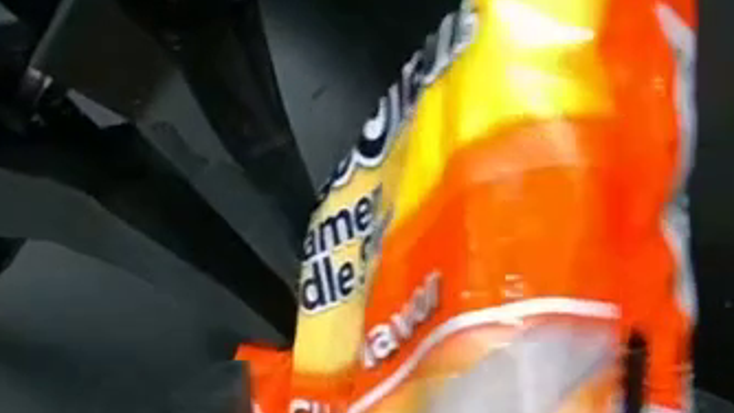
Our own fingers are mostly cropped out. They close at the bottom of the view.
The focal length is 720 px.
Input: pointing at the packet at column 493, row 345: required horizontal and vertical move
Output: right: 2 mm, up: 20 mm
